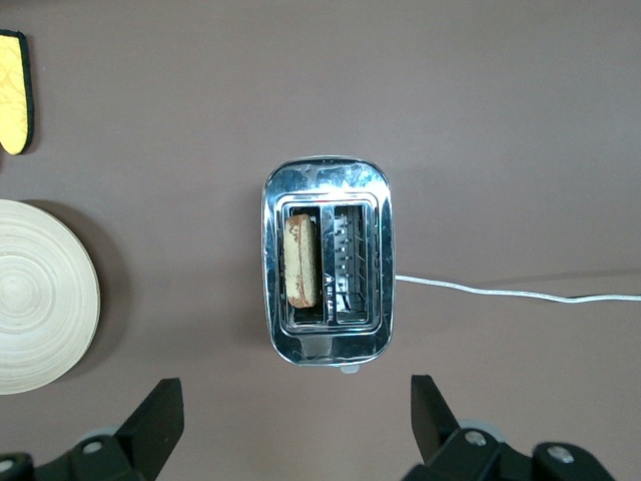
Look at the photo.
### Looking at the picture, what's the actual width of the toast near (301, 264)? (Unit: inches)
1.4 inches

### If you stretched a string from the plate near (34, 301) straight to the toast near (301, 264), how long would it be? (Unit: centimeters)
45.6 centimeters

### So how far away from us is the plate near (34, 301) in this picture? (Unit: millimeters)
597 millimeters

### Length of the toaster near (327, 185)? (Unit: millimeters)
248 millimeters

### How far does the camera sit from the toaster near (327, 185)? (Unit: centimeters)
44.1 centimeters

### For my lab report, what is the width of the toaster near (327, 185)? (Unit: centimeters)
15.5 centimeters

